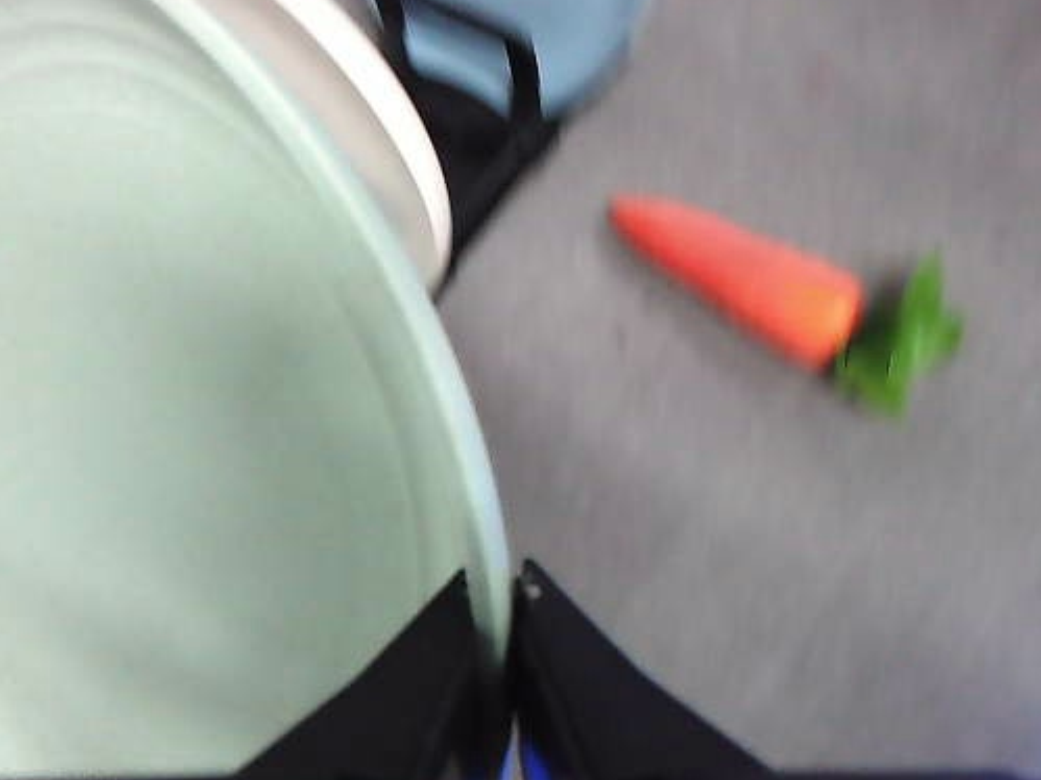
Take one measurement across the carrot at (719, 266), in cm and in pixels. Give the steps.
True span ≈ 13.7 cm
Edges: (612, 212), (852, 333)
Span in the image = √((852 − 612)² + (333 − 212)²) = 269 px
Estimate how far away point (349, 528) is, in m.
0.16
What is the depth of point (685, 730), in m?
0.09
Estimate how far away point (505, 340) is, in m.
0.49
